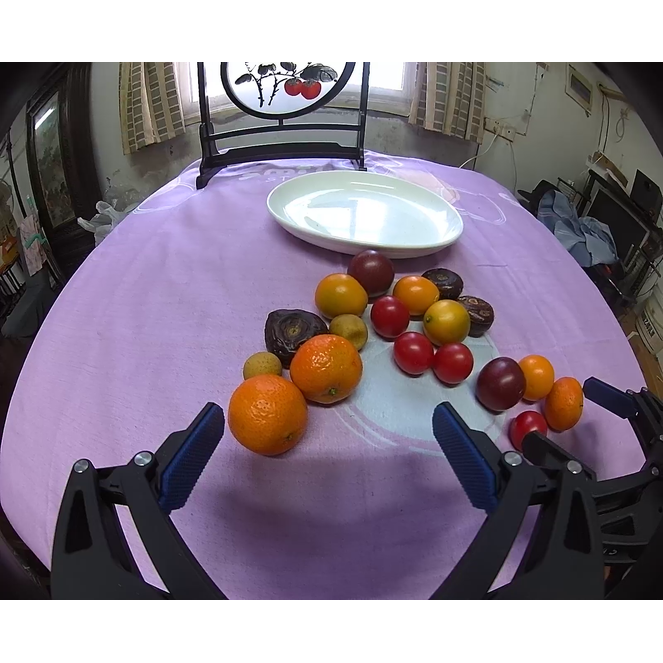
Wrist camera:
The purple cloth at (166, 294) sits 8.6 inches from the camera.
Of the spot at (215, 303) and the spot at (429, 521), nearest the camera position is the spot at (429, 521).
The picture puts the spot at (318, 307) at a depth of 7.7 inches.
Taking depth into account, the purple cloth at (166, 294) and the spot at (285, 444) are 7.8 inches apart.
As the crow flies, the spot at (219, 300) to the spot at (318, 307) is 3.7 inches.
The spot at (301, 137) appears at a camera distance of 34.3 inches.
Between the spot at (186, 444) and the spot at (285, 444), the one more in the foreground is the spot at (186, 444).
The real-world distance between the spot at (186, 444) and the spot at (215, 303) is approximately 6.4 inches.
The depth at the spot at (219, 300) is 8.5 inches.
